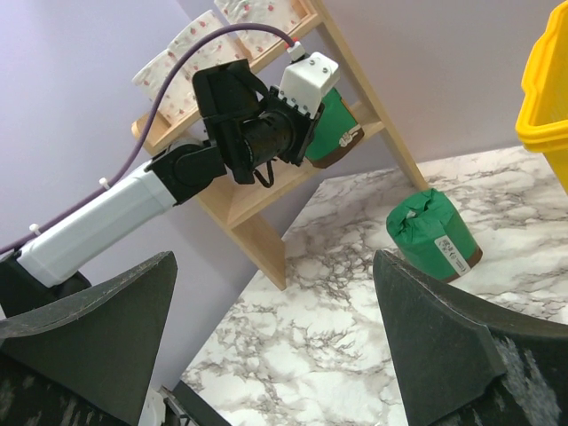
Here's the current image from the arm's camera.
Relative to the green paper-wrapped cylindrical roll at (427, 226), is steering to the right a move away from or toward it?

toward

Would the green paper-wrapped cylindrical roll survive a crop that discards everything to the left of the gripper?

yes

